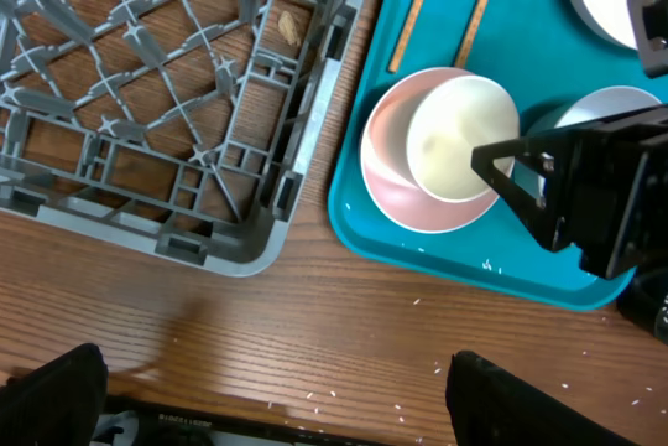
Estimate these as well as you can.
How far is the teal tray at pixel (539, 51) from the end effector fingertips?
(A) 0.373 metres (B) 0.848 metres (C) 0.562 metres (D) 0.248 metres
A
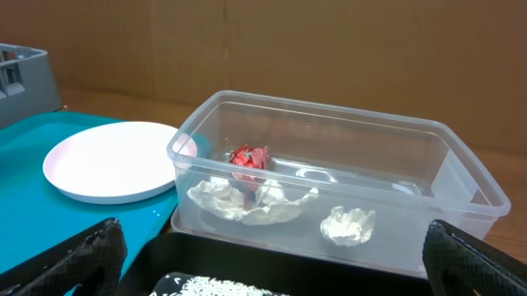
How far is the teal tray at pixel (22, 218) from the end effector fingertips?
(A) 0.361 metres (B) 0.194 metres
A
